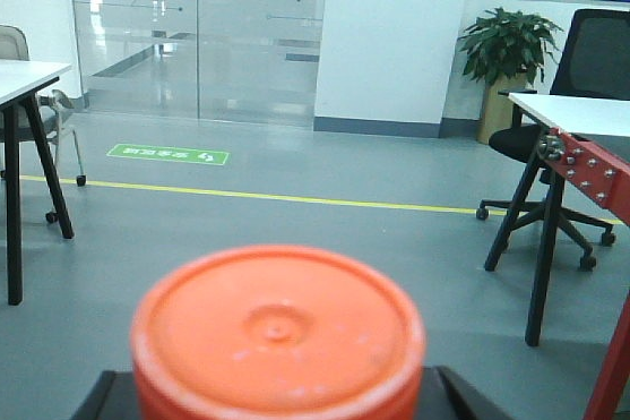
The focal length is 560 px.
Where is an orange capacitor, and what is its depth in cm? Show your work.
Position in the image: (277, 351)
Edge pixels: (138, 394), (417, 394)
Size in pixels = 417 - 138 = 279 px
True size ≈ 3.8 cm
Depth = focal length * true size / size in pixels = 560 * 3.8 / 279 = 7.6 cm
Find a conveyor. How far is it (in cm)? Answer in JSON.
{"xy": [587, 169], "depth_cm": 120.1}
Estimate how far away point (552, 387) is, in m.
1.739
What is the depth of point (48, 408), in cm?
156.9
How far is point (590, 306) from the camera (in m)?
2.175
